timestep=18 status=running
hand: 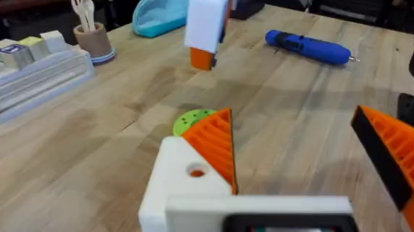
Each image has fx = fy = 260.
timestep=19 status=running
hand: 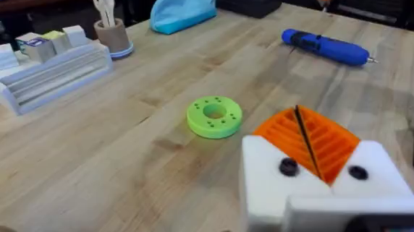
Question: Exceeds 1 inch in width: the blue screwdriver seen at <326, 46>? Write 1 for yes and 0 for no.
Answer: 1

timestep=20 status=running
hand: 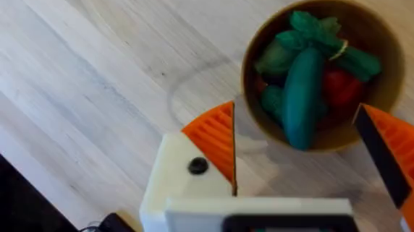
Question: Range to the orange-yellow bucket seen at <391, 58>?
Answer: 9.2 inches.

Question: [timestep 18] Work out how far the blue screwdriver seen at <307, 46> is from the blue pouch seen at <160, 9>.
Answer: 15.1 inches.

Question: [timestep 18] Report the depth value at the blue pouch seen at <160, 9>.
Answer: 27.0 inches.

